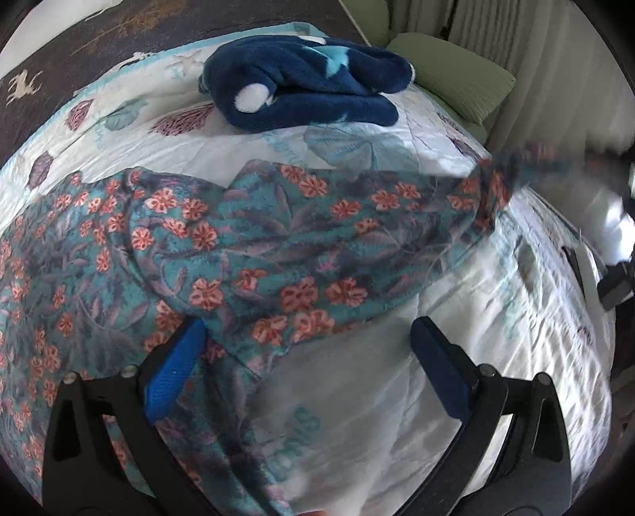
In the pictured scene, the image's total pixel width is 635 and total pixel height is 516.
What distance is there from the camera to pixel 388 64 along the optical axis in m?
0.177

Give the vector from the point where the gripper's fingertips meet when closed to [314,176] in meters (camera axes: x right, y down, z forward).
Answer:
(0.005, -0.082, 0.020)

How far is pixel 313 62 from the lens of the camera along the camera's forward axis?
16.4 centimetres

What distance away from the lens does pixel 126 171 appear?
0.505 ft

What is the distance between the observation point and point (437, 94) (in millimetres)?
610

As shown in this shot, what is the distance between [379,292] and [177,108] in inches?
20.26

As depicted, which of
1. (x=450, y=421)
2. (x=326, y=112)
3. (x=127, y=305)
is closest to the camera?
(x=450, y=421)

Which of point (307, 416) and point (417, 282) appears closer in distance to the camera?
point (307, 416)

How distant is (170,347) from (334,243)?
87 mm

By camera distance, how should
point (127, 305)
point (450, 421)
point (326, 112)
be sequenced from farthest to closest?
point (326, 112)
point (127, 305)
point (450, 421)

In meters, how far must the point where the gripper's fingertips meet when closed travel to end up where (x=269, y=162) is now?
0.101

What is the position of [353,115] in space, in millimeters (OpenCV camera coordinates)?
(47, -136, 216)

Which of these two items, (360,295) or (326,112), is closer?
(360,295)

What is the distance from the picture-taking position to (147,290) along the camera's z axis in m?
0.103

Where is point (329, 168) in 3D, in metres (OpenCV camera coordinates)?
(0.016, -0.057, 0.164)

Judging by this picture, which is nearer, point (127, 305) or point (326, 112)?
point (127, 305)

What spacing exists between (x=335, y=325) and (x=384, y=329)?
2.3 centimetres

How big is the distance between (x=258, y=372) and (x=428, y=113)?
0.526 metres

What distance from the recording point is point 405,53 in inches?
26.04

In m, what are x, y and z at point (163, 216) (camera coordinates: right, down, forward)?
(-0.085, -0.020, 0.126)

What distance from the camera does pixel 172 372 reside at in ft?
0.227

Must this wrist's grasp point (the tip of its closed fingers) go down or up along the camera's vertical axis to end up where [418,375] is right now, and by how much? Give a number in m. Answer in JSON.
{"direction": "down", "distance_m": 0.021}

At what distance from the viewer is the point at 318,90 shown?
0.184m

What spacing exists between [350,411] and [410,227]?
96 millimetres

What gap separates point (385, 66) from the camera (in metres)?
0.177

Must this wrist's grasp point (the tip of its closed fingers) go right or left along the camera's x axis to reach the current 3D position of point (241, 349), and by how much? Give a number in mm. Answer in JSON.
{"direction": "left", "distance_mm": 26}

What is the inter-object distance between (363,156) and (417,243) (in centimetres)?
9.5
